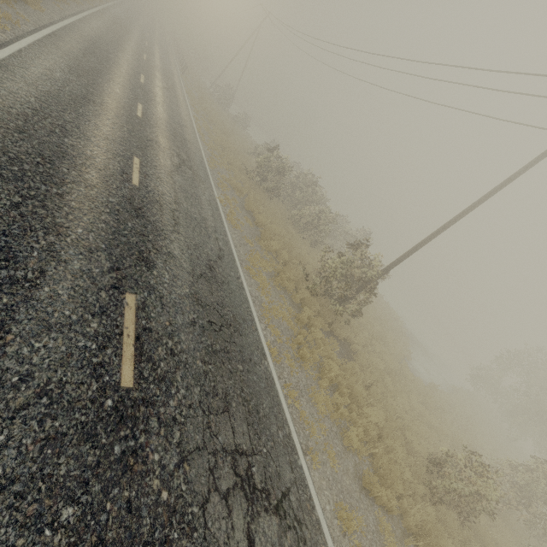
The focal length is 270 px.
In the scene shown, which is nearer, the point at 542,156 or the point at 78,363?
the point at 78,363

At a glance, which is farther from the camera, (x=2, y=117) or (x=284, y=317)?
(x=284, y=317)

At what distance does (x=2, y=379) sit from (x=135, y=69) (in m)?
19.3

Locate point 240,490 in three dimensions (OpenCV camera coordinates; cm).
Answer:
(-50, 328, 414)

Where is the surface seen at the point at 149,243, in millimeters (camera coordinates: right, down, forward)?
(-2902, -713, 6426)

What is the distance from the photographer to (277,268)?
11.8 m

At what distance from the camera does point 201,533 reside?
3.40 meters

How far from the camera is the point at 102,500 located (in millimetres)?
2947

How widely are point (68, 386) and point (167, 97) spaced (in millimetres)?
19340

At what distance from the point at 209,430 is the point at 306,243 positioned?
1526 cm

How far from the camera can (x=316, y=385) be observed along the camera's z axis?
8.20 m

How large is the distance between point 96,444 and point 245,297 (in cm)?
532

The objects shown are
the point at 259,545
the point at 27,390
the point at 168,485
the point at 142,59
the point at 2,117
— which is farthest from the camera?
the point at 142,59

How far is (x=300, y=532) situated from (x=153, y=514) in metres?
2.64

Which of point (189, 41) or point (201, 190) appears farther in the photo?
point (189, 41)

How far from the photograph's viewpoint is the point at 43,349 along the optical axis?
11.4ft

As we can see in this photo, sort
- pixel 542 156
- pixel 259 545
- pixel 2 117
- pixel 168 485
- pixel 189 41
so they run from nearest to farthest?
pixel 168 485
pixel 259 545
pixel 2 117
pixel 542 156
pixel 189 41

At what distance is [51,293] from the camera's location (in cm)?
402

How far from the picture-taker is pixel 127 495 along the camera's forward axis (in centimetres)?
312

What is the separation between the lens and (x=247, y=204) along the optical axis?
14484 millimetres

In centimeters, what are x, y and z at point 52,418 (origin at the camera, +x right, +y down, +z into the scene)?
(-250, 164, 310)

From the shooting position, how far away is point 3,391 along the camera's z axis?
9.72ft
